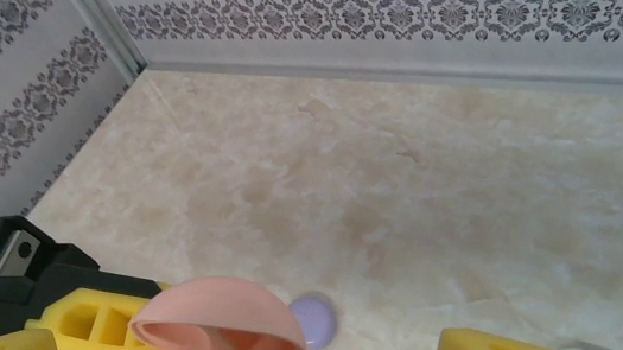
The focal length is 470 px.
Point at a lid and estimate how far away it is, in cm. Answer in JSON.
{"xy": [216, 316], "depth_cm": 11.0}
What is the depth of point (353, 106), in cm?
59.6
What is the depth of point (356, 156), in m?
0.543
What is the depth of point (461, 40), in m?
0.548
